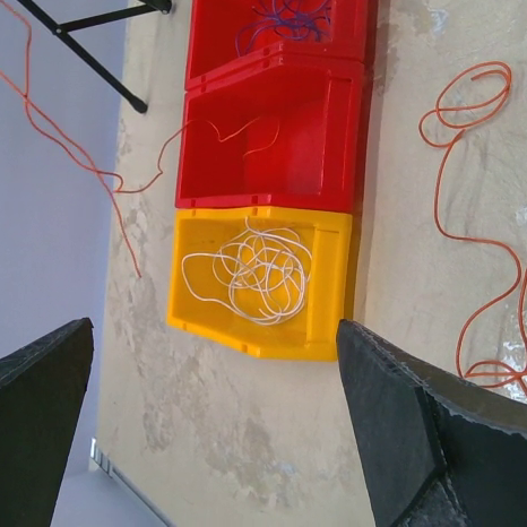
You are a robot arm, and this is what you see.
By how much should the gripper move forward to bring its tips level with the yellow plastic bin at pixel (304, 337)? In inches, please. 4.9 in ahead.
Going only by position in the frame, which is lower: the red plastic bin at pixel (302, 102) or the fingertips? In the frame, the fingertips appear lower than the red plastic bin at pixel (302, 102).
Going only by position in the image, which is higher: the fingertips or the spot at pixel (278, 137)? In the image, the spot at pixel (278, 137) appears higher than the fingertips.
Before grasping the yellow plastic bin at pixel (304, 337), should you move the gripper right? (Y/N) Y
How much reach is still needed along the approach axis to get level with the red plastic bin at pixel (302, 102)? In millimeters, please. 313 mm ahead.
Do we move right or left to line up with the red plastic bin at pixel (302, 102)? Pretty sure it's right.
